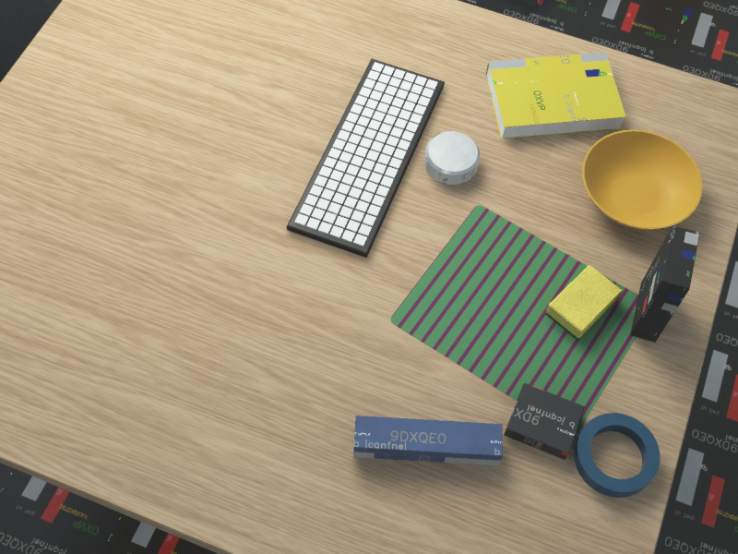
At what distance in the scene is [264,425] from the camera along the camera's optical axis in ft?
4.570

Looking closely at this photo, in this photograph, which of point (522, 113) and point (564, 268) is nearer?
point (564, 268)

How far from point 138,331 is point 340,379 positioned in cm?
29.8

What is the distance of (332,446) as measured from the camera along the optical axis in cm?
138.2

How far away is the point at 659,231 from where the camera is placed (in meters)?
1.569

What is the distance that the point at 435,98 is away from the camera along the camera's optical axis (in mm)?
1665

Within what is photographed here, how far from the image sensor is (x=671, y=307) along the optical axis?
1.385 metres

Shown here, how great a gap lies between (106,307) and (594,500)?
735 mm

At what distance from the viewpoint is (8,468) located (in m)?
2.165

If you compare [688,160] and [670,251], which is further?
[688,160]

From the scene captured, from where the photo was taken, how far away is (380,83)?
1.672 meters

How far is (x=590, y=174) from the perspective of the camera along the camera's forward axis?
1.587 metres

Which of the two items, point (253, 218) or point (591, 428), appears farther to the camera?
point (253, 218)

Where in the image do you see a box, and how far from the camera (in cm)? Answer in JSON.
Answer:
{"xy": [544, 421], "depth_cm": 138.1}

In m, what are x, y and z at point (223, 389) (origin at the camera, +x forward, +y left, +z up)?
(1.417, 0.202, -0.156)

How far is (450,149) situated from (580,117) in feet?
0.732

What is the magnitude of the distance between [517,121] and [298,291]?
451 mm

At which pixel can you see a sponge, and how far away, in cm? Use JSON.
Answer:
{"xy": [583, 302], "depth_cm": 146.8}

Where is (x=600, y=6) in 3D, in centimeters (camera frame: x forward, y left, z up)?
(287.9, -65.3, 76.5)
